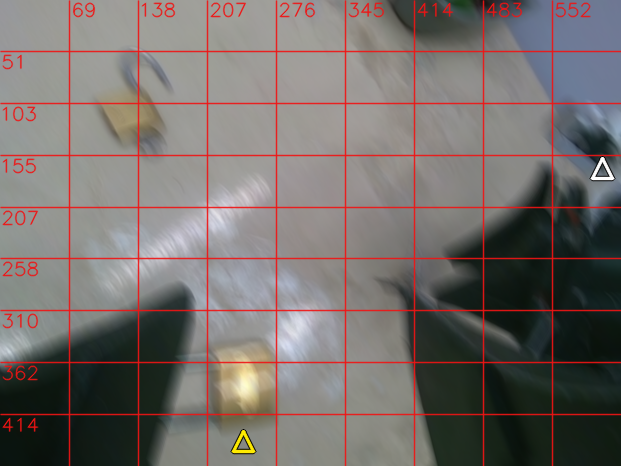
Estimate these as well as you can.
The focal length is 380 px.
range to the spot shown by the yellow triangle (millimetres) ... 294
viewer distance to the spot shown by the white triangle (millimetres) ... 234
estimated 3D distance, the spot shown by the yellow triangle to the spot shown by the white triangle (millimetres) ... 317
